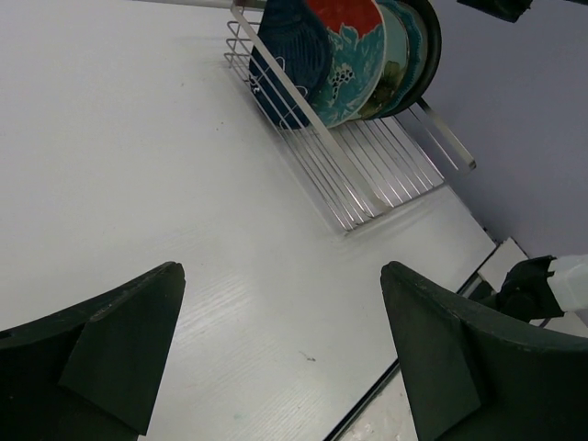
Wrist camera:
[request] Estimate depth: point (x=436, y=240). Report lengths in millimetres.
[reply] 651
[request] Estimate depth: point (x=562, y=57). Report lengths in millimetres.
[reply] 626
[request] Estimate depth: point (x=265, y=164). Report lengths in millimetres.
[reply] 537
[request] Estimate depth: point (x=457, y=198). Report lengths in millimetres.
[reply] 766
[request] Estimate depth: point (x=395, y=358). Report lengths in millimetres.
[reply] 471
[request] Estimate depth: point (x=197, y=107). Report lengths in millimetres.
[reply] 530
